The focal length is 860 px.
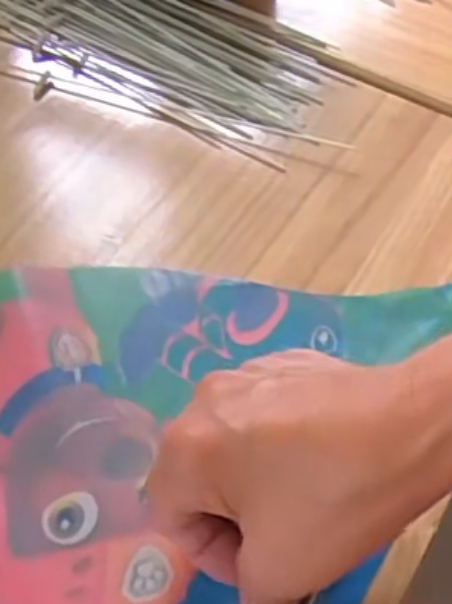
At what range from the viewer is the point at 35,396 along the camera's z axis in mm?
386

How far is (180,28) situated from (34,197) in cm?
14.4

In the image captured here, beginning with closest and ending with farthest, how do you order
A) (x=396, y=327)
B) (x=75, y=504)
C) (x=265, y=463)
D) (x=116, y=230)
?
(x=265, y=463) < (x=75, y=504) < (x=396, y=327) < (x=116, y=230)

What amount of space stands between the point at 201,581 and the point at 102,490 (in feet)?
0.177

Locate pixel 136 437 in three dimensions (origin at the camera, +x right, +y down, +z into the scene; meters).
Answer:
(-0.038, 0.057, 0.375)

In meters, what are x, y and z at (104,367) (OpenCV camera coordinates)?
(-0.054, 0.029, 0.394)

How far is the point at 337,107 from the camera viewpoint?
0.488 m

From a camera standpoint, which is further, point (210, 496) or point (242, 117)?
point (242, 117)

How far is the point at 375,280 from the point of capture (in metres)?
0.415

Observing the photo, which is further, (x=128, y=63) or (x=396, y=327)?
(x=128, y=63)

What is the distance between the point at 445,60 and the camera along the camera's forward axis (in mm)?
498

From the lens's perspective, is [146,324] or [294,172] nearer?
[146,324]

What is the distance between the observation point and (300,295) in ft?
1.351

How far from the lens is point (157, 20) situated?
0.516 metres

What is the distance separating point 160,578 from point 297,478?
3.87 inches

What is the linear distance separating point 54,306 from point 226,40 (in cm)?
20.1

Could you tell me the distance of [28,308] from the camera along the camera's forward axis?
40.9cm

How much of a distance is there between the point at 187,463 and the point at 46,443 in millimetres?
105

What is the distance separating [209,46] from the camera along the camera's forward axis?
1.654 feet

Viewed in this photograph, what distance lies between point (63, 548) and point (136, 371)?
8.2 cm

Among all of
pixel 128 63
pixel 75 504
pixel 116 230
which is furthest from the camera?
pixel 128 63

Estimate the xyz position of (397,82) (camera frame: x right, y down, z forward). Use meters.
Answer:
(0.101, -0.128, 0.490)

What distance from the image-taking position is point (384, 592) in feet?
1.105
